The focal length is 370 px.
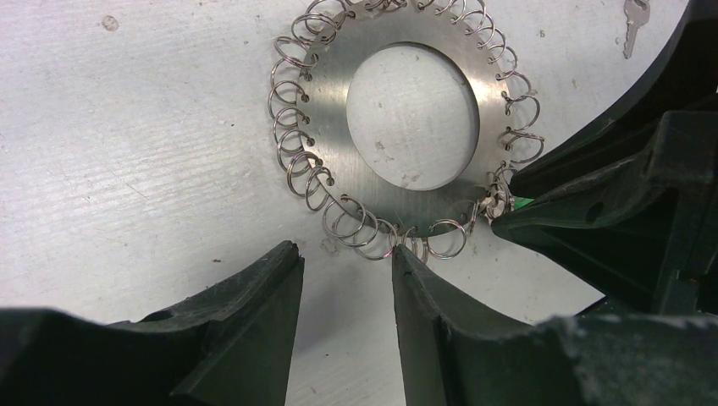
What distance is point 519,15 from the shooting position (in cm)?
24.6

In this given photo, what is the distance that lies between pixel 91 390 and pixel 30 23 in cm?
18.3

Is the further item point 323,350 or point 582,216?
point 323,350

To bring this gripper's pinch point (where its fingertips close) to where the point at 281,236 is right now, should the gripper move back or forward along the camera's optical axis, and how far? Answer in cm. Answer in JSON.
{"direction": "forward", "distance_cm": 3.5}

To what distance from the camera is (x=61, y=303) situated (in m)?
0.15

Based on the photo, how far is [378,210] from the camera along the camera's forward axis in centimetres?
20.3

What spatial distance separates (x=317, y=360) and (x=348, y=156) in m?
0.11

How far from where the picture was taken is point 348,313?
195 mm

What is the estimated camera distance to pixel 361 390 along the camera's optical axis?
0.20m

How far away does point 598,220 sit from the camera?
129mm

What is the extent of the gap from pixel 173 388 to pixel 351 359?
15.0 centimetres

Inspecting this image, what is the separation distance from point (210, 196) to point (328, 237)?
0.06 metres

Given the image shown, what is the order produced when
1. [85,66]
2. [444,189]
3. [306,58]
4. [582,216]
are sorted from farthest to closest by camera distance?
[444,189]
[306,58]
[85,66]
[582,216]

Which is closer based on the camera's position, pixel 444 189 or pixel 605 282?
pixel 605 282

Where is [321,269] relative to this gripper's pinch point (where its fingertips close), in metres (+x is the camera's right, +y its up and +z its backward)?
(-0.013, -0.015, -0.042)

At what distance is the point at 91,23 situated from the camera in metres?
0.16

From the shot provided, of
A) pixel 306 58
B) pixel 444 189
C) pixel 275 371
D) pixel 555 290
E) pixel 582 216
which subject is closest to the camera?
pixel 275 371

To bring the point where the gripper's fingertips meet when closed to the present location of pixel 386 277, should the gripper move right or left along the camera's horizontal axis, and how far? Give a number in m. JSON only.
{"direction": "right", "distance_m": 0.021}

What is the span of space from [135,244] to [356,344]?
118 mm

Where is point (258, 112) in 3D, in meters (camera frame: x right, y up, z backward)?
(-0.049, 0.048, -0.183)

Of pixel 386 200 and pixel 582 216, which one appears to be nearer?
pixel 582 216

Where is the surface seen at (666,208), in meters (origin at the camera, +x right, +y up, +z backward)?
(0.095, 0.000, -0.111)

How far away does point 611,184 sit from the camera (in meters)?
0.13

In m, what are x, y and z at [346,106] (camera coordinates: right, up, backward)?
(-0.006, 0.055, -0.200)

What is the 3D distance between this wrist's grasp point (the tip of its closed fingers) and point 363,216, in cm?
5.3

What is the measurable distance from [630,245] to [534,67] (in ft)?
0.50

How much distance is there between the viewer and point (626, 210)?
0.11 meters
